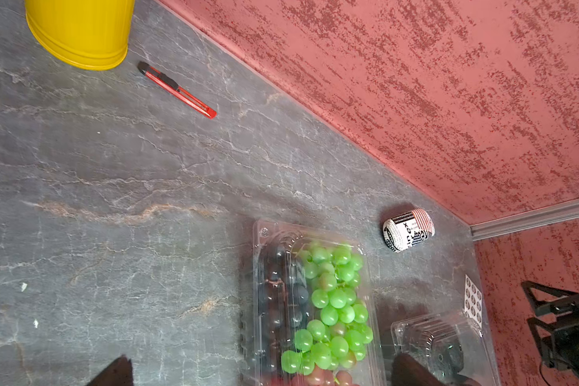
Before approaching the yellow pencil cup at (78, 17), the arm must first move 16.5 cm to the left and 13.2 cm up.
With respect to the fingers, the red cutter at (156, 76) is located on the left.
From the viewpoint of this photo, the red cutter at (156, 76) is 32.2 cm away.
